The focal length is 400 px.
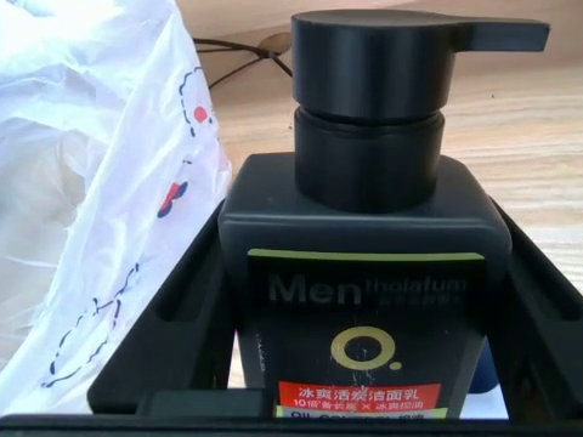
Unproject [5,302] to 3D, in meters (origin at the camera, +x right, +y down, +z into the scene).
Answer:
(-0.242, 0.072, 0.357)

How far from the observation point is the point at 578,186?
0.235 m

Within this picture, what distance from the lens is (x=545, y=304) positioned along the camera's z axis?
0.079 meters

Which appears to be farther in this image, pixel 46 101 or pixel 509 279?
pixel 46 101

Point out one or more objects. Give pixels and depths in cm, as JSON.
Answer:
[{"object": "pump bottle", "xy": [364, 243], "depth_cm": 8.0}, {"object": "white shopping bag", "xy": [62, 208], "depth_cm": 39.6}]

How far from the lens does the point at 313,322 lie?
89 mm

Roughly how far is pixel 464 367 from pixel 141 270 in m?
0.199

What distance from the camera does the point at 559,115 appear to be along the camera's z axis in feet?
0.879

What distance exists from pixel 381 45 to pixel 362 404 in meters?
0.085

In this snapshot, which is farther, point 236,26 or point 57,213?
point 236,26

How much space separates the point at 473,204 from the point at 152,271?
0.685 feet

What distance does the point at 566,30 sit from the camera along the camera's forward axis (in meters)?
0.309

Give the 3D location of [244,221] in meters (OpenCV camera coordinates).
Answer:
(-0.009, 0.001, 0.083)

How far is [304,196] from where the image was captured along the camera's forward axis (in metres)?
0.089

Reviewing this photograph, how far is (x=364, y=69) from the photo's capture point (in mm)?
69

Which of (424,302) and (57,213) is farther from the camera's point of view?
(57,213)

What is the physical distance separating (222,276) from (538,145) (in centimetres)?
26.3

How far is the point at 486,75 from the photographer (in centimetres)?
31.5
